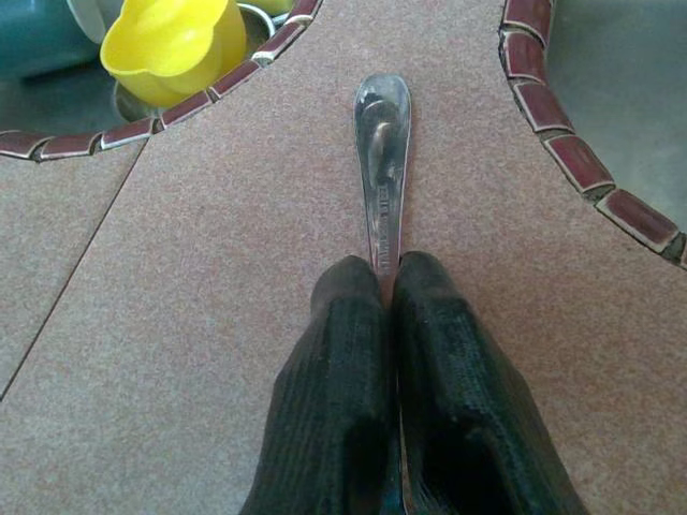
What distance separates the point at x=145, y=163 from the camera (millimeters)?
~135 mm.

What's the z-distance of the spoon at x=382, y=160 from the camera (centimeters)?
~12 cm.

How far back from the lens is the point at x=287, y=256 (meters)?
~0.11 m.

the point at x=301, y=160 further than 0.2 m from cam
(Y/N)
N.

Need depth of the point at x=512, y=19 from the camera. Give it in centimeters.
~14 cm.

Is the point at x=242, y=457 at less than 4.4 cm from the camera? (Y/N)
N.

